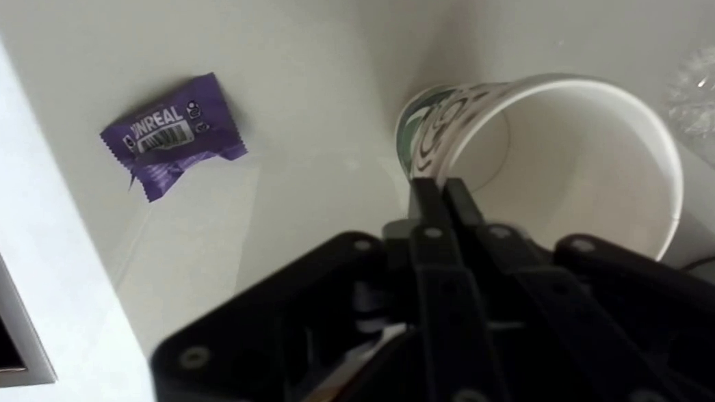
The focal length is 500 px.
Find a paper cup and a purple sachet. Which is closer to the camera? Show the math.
Paper cup: pixel (557, 147), depth: about 22.8 cm
Purple sachet: pixel (180, 132), depth: about 27.1 cm
Compare the depths: 22.8 < 27.1
Answer: paper cup
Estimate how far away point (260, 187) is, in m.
0.308
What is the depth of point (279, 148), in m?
0.295
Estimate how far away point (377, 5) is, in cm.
25.9
